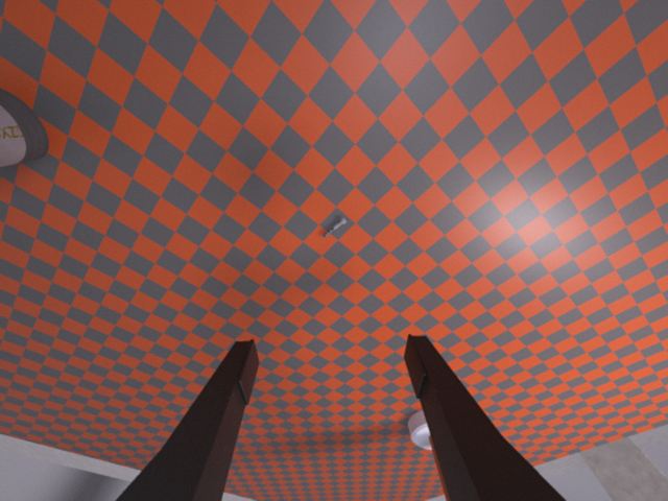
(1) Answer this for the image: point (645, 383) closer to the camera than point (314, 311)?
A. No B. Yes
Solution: A
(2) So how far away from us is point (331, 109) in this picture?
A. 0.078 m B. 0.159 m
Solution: B
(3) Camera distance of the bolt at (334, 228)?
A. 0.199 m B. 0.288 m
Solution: A
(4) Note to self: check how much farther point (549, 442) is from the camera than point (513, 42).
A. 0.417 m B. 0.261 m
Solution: B
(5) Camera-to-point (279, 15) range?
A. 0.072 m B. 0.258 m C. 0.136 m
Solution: C
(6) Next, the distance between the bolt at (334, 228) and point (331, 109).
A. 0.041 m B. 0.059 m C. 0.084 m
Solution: C
